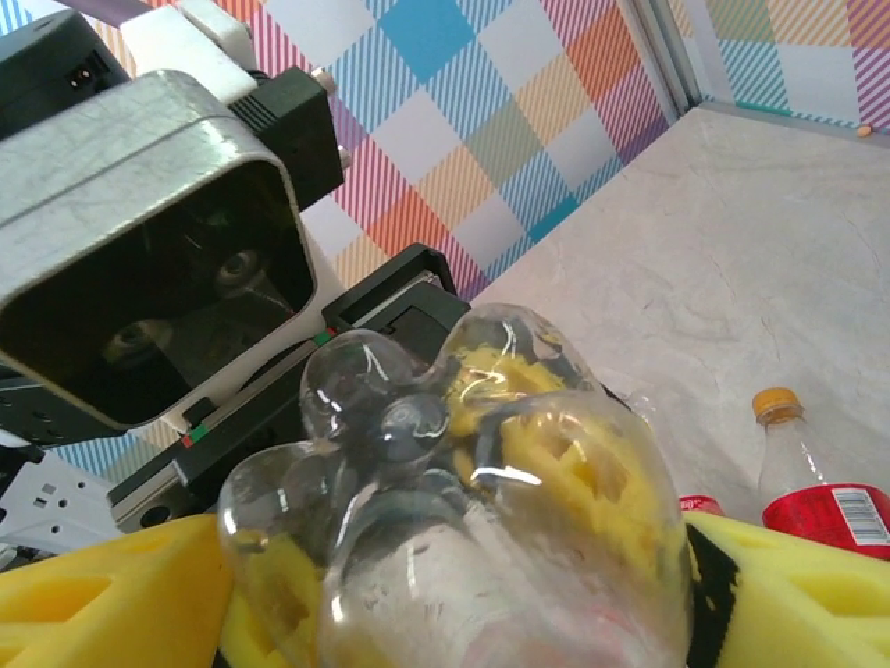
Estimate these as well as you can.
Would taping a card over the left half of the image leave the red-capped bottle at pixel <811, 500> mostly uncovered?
Yes.
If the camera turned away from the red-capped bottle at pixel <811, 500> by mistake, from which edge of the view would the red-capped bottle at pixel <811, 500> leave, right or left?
Right.
